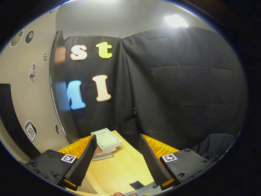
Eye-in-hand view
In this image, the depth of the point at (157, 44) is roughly 75 cm.
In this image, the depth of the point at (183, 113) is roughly 67 cm.
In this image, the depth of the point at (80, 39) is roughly 65 cm.
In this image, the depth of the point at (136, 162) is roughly 42 cm.
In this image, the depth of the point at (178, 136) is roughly 67 cm.
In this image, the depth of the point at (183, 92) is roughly 66 cm.
